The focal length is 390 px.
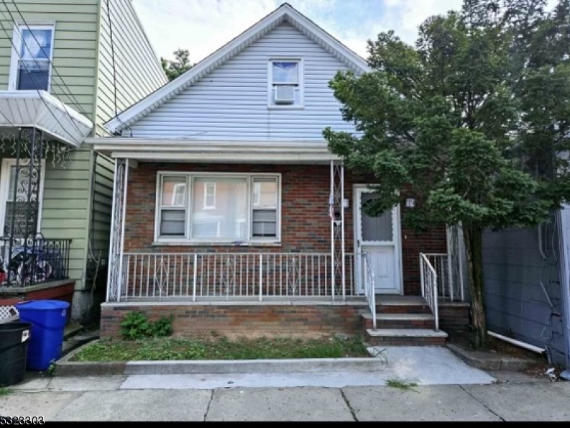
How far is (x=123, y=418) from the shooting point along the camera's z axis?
3.85m

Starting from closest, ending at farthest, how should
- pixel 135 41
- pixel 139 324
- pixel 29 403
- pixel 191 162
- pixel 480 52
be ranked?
pixel 29 403 < pixel 480 52 < pixel 139 324 < pixel 191 162 < pixel 135 41

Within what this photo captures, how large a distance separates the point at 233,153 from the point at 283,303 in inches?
116

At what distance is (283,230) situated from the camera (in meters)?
8.14

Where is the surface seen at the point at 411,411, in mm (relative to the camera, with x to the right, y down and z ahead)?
(1308, 2037, 4027)

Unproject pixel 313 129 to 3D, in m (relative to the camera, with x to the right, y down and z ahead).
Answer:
(0.64, -1.94, 8.91)

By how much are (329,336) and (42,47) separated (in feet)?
28.6

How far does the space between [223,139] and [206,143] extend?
33cm

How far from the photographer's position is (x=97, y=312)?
843 centimetres

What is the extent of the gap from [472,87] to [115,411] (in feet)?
19.2

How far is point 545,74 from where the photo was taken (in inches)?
190

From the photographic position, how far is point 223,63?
30.3 ft

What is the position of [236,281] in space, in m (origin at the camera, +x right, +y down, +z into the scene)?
(-0.99, 1.37, 7.89)

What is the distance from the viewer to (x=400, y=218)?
27.0 ft

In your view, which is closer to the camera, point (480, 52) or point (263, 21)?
point (480, 52)

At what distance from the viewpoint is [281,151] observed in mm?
7383

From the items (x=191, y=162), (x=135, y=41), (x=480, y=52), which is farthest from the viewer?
(x=135, y=41)

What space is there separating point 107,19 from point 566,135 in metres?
9.29

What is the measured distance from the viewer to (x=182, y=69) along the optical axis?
24.0 metres

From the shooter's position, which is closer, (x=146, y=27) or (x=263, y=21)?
(x=263, y=21)

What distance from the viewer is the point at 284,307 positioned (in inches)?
270

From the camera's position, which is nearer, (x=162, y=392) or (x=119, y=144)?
(x=162, y=392)

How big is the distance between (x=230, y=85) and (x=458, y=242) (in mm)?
6119
